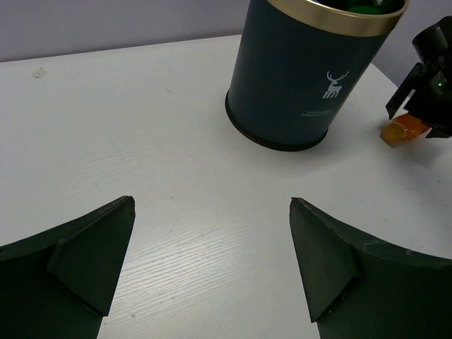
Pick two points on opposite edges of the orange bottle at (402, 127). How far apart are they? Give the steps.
Physical size ≈ 5.8 cm
Endpoints: (397, 117), (409, 140)
Size in the image = sqrt((409 - 397)^2 + (140 - 117)^2) = 26 px
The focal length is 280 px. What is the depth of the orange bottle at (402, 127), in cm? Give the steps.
Depth = focal length * physical size / size in the image = 280 * 5.8 / 26 = 62.5 cm
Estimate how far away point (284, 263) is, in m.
0.422
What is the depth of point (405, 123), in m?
0.576
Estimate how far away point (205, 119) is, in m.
0.563
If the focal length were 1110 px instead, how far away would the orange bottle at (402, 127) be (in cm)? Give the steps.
Depth = focal length * physical size / size in the image = 1110 * 5.8 / 26 = 247.6 cm
